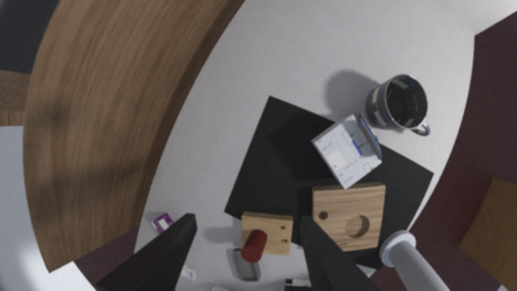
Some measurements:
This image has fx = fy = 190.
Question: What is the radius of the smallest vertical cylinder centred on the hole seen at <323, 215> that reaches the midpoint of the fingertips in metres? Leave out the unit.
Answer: 0.117

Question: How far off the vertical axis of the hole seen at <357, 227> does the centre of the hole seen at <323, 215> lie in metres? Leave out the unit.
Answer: 0.075

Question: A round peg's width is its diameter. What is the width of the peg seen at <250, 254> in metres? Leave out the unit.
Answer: 0.037

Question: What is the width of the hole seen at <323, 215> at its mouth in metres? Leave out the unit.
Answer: 0.018

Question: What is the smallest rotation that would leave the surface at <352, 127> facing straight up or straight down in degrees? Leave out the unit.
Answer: 0

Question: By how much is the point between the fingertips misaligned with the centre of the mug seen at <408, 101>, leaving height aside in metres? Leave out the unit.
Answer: 0.246

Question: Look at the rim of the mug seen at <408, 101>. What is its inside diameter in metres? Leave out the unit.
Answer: 0.082

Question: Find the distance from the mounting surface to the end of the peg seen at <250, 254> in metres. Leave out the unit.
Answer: 0.064

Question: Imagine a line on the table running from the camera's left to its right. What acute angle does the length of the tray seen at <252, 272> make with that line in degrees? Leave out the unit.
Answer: 80

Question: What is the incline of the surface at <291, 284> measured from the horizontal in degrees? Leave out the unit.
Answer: 90

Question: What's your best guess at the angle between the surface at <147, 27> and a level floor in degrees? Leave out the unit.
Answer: 90

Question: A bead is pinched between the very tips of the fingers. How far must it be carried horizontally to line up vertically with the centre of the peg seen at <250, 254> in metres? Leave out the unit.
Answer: 0.136

